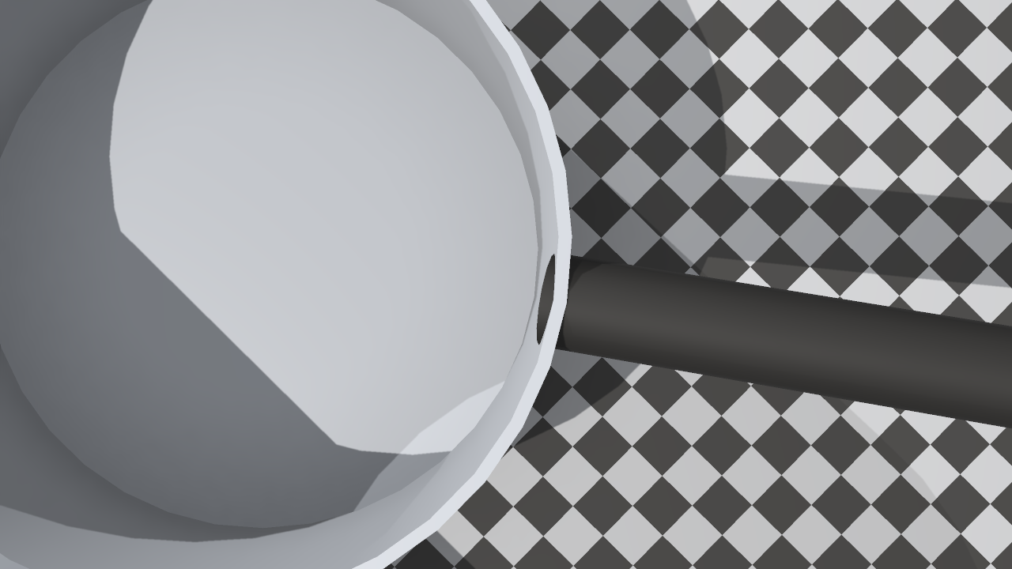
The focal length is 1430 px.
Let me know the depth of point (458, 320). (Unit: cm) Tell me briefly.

41.0cm or so.

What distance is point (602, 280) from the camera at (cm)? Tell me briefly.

Estimated at 31.9cm.

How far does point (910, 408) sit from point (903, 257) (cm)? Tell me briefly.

~11.1cm

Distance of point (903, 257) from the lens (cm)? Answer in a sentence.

The camera is 41.4cm from point (903, 257).

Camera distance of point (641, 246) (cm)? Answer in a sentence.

I'd estimate 41.4cm.

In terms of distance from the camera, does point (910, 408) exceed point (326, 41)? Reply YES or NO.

NO.

